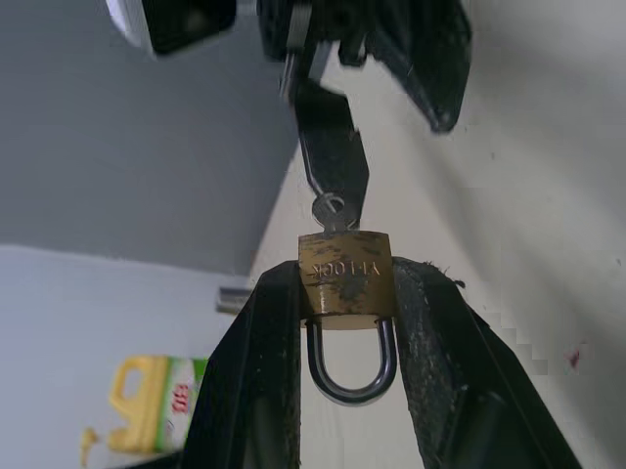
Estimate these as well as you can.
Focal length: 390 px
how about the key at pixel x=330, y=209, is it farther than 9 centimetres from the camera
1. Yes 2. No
1
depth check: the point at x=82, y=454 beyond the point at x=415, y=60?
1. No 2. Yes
2
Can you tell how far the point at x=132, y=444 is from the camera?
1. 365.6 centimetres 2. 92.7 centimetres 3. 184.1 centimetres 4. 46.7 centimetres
4
